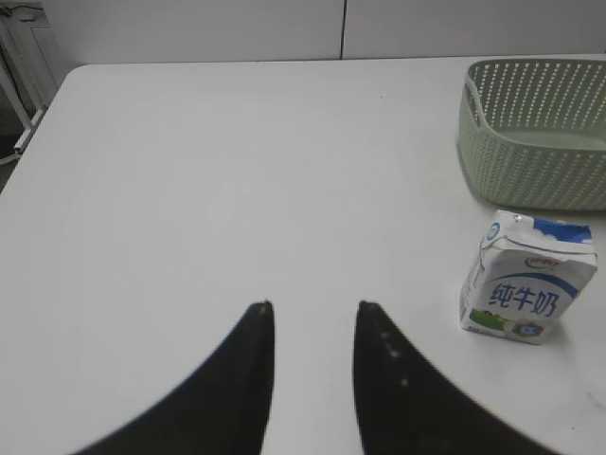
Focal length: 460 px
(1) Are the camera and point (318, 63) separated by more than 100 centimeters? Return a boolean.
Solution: False
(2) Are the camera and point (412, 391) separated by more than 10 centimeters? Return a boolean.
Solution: False
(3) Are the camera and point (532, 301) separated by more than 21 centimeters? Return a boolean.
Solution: True
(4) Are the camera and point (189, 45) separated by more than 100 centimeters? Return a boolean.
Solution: False
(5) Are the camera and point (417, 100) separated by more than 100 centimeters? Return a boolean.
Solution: False
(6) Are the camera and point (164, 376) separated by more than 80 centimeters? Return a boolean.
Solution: False
